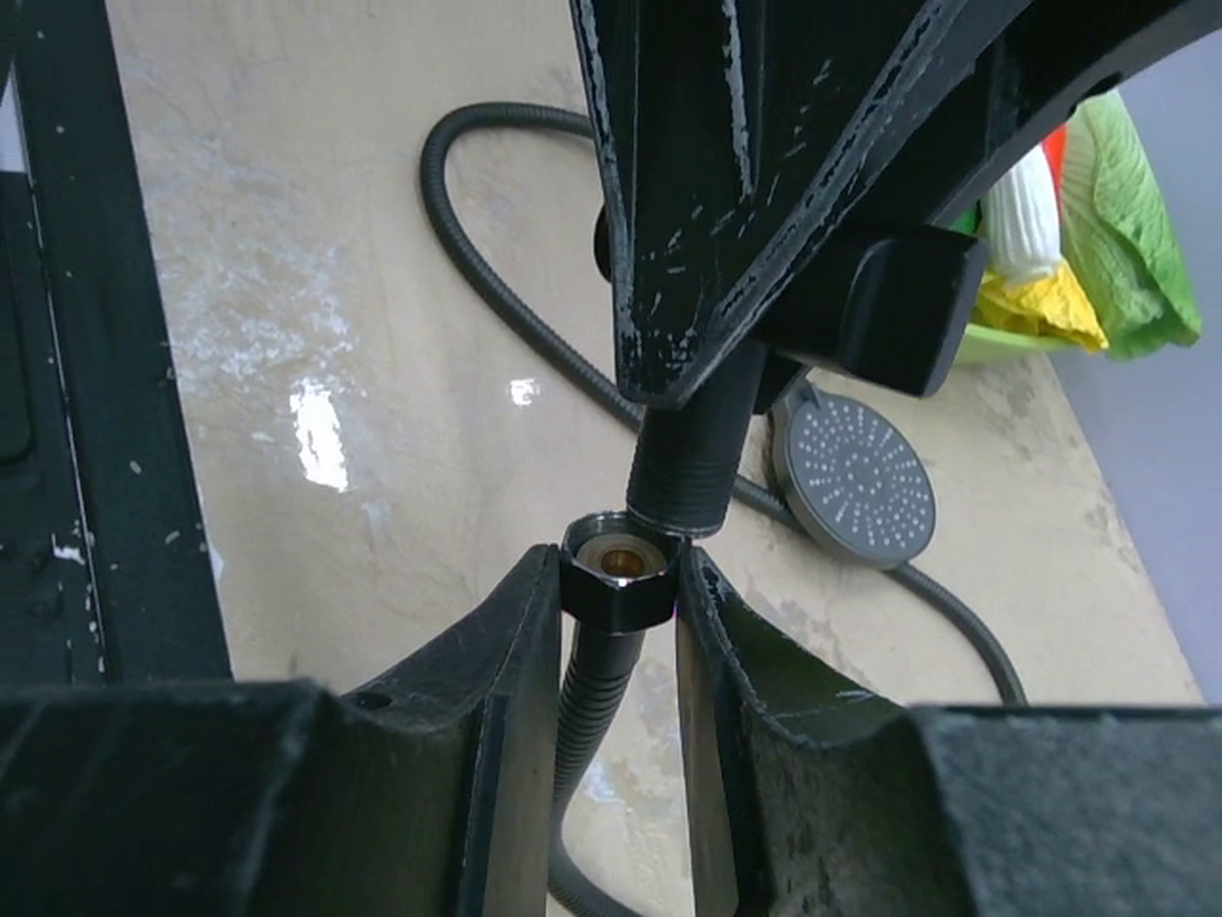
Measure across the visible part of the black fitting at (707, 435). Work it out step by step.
Real size ~ 1.8 cm
Edges: (645, 419), (741, 444)
Apparent size = sqrt((741 - 645)**2 + (444 - 419)**2) = 99 px
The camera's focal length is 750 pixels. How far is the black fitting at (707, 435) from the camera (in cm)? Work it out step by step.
Depth = focal length * real size / apparent size = 750 * 1.8 / 99 = 13.6 cm
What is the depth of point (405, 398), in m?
0.37
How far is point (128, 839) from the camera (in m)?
0.03
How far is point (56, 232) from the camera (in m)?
0.33
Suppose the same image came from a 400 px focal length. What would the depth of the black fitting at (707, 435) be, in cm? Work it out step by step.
Depth = focal length * real size / apparent size = 400 * 1.8 / 99 = 7.3 cm
